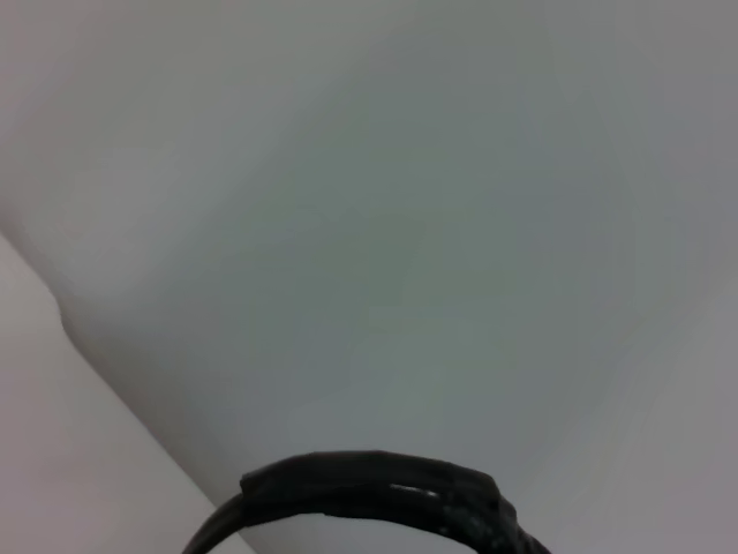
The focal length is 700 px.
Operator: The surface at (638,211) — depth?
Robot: Estimated at 429 millimetres.
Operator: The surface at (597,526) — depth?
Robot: Estimated at 419 millimetres.
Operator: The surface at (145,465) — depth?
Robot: Estimated at 444 millimetres.
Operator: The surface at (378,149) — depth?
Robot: Estimated at 480 millimetres.
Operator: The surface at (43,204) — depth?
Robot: Estimated at 555 millimetres.
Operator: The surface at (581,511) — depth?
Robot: Estimated at 422 millimetres.
